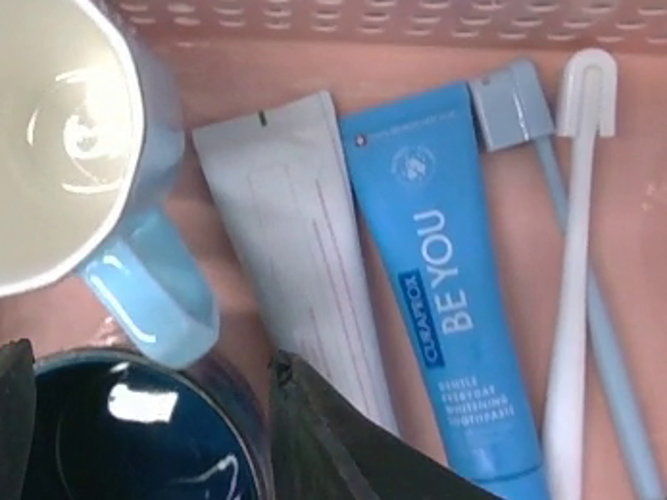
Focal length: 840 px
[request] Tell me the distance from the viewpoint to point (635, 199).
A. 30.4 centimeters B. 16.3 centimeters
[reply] A
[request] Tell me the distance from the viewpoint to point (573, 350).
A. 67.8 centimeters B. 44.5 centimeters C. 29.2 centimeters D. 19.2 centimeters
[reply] C
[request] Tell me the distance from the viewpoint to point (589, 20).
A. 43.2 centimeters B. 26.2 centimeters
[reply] B
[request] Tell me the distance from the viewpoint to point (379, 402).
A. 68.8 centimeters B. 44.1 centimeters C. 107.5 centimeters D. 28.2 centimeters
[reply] D
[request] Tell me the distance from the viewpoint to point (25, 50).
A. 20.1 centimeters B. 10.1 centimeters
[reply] A
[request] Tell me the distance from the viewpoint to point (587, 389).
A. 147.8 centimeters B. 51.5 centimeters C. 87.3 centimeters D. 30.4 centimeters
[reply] D
